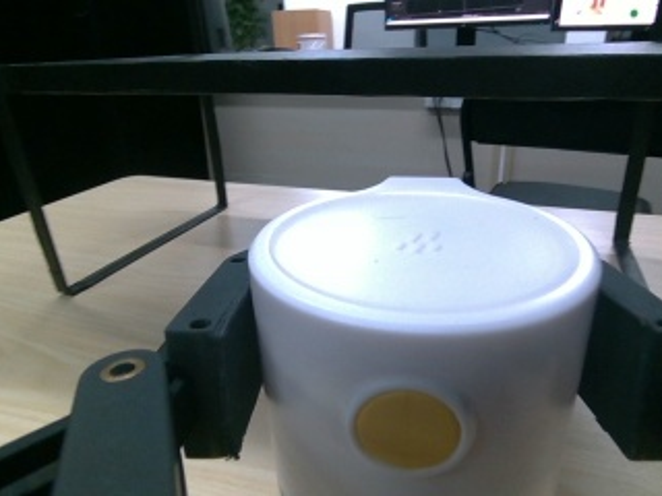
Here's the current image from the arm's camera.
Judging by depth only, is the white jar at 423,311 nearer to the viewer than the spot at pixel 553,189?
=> yes
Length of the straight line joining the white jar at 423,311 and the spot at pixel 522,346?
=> roughly 1.5 cm
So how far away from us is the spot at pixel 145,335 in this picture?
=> roughly 35.2 cm
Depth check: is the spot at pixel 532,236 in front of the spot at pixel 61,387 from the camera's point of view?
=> yes
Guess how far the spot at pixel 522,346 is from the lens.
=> roughly 5.9 cm
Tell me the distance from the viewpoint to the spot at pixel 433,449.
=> roughly 6.3 cm
